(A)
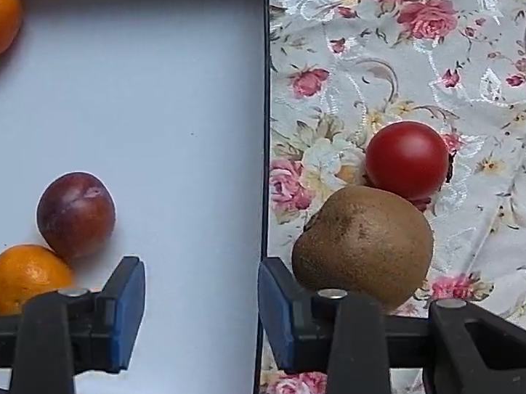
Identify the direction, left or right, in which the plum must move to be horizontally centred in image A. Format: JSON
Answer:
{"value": "right"}
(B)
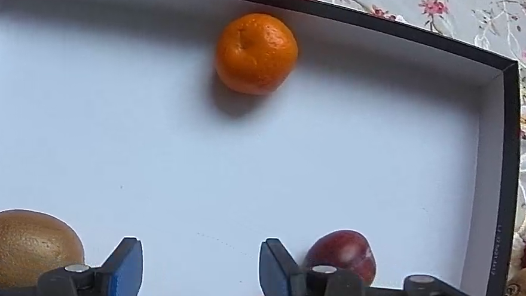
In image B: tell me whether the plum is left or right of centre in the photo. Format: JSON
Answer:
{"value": "right"}
